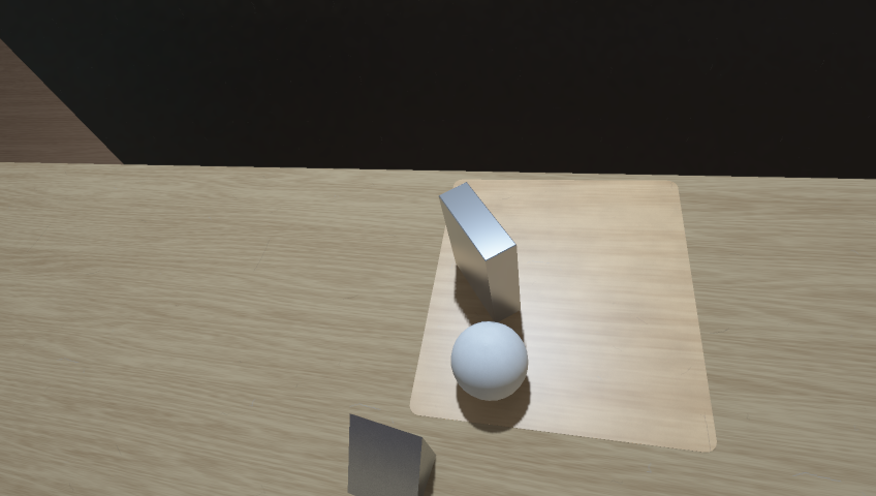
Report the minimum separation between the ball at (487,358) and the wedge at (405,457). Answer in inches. 2
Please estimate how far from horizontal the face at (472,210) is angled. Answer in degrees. 0
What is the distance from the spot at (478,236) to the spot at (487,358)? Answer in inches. 4
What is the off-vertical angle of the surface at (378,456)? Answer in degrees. 40
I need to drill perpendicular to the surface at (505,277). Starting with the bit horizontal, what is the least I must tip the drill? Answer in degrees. 0
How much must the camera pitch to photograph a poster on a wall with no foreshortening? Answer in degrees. 53
